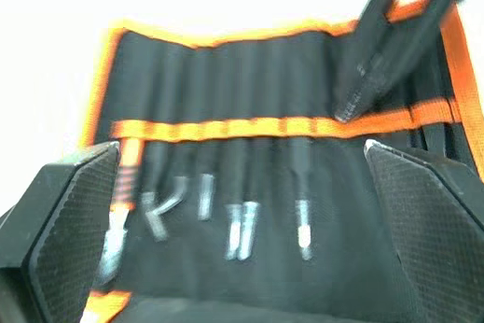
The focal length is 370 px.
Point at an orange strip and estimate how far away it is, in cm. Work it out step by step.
Pixel: (439, 110)
Endpoints: (114, 137), (458, 114)
Apparent size = √((458 − 114)² + (137 − 114)²) = 345 px
Physical size ≈ 18.3 cm
Depth = focal length × physical size / apparent size = 370 × 18.3 / 345 = 19.6 cm
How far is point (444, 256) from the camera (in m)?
0.069
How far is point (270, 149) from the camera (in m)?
0.205
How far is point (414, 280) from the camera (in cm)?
8.0
